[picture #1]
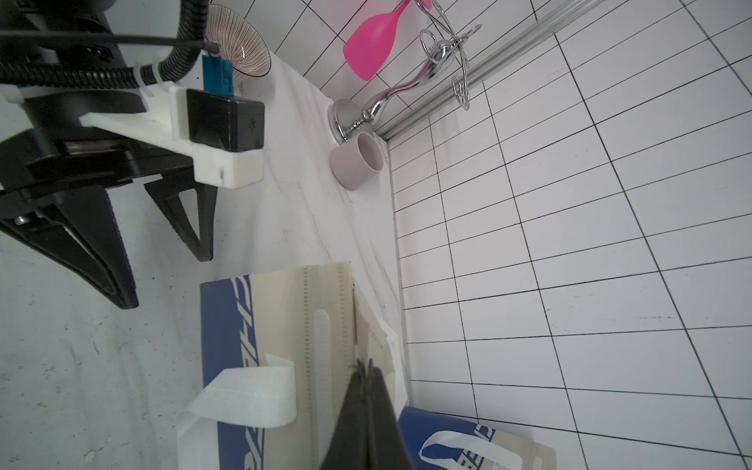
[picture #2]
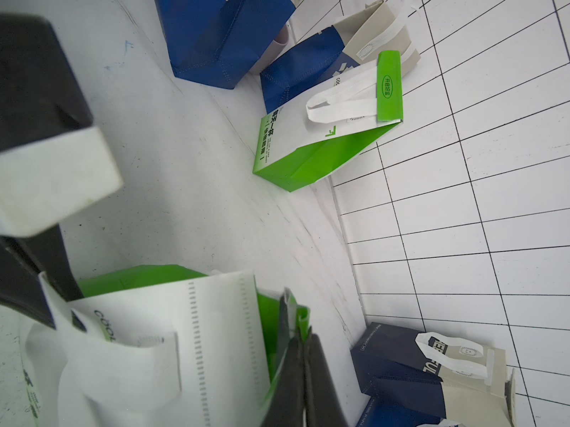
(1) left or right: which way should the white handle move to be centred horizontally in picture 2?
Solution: Left
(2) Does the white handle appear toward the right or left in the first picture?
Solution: Right
